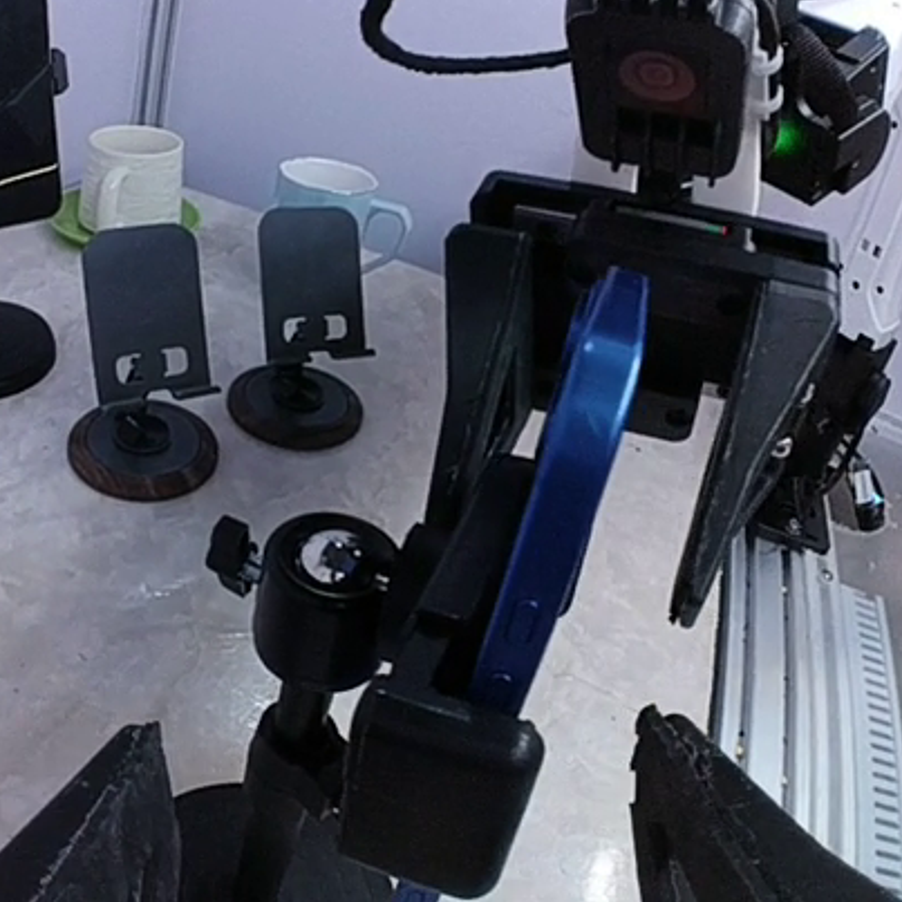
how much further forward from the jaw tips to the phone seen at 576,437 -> About 0.013 m
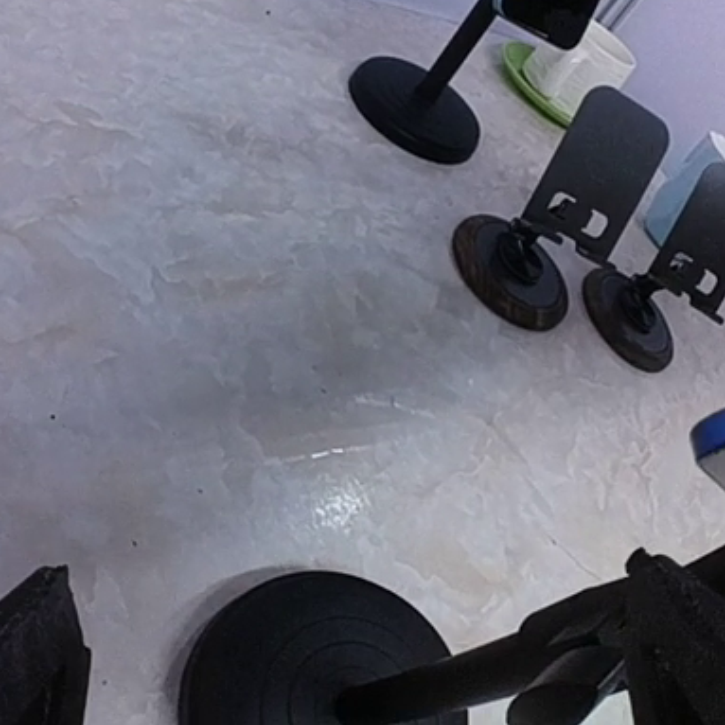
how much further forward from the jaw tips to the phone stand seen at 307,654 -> About 0.072 m
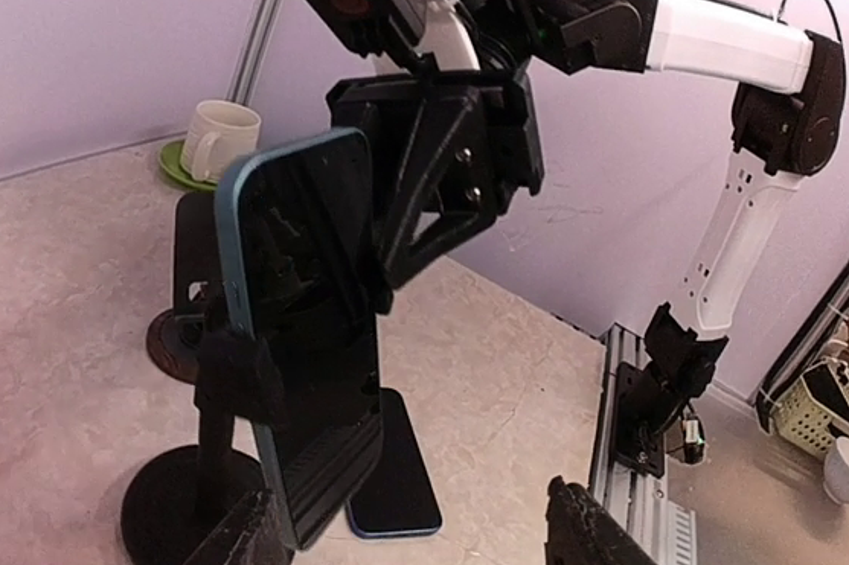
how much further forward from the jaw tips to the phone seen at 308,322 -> About 0.074 m
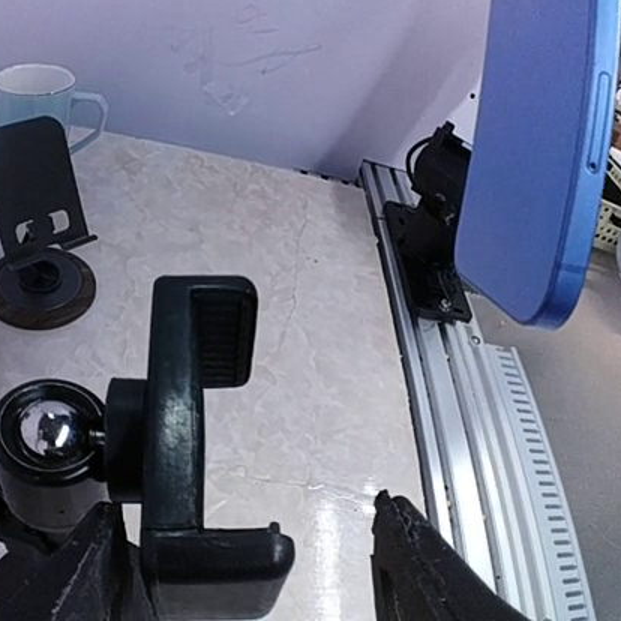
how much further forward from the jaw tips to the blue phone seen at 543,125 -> About 0.038 m
